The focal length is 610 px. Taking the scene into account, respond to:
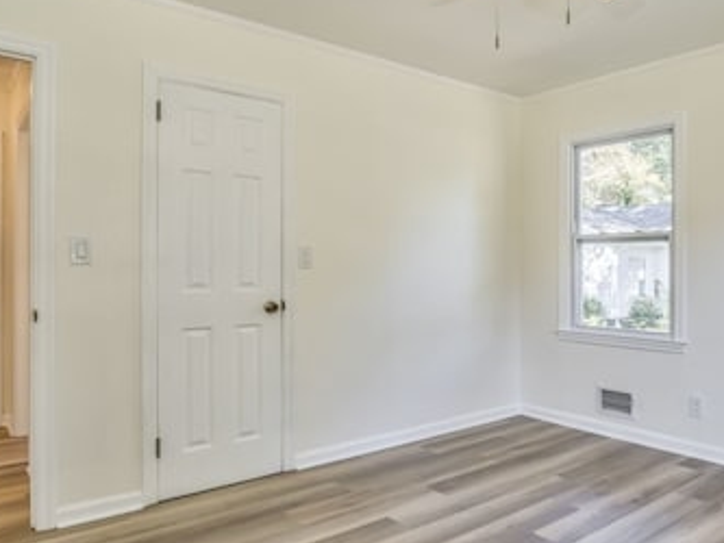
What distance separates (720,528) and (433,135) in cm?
294

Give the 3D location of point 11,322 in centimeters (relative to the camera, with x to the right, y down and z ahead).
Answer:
(-236, 35, 491)

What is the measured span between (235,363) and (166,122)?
4.27ft

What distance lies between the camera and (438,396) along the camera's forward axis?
4267mm

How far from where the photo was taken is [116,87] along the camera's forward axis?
3.24 metres

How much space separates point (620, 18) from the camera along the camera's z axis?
3.02 metres

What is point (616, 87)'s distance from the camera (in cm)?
390

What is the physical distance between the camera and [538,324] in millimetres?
4544

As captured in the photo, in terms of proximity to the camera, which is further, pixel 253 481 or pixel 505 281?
pixel 505 281

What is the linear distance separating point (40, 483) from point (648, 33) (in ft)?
12.3

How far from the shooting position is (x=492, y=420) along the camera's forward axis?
4477 mm

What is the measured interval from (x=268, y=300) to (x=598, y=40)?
7.93 feet

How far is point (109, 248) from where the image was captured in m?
3.24

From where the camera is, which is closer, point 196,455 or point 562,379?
point 196,455

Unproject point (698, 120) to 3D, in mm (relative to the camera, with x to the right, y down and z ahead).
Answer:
(2051, -926, 3390)

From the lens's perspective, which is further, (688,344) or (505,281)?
(505,281)

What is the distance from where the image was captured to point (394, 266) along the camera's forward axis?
4.08 m

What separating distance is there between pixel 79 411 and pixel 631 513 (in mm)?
2621

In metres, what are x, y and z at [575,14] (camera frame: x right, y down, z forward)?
(1.11, -1.35, 3.02)

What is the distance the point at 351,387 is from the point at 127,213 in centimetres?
159

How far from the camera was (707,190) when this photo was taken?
335cm
